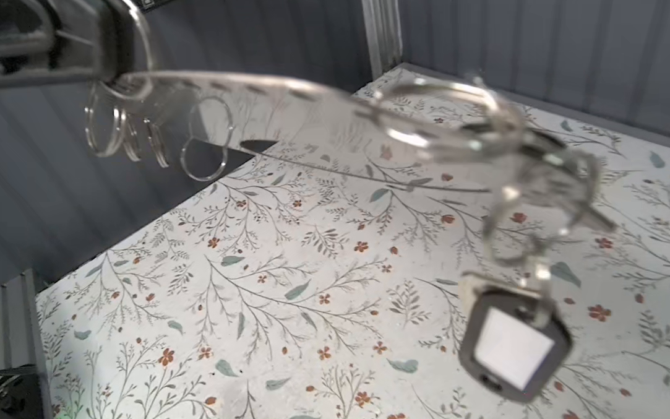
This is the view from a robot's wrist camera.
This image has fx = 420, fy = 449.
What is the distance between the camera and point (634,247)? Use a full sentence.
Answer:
The distance from the camera to point (634,247) is 425 mm.
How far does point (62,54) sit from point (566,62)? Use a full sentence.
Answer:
As the crow flies, point (566,62) to point (62,54) is 660 mm.
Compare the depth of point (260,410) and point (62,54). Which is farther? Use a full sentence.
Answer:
Comparing how far point (260,410) and point (62,54) are from the camera, the farther is point (260,410).
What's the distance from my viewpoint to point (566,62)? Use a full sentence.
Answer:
Measured from the camera, point (566,62) is 609 mm away.
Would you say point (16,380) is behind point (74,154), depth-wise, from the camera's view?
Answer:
No
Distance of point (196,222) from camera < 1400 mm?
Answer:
Yes
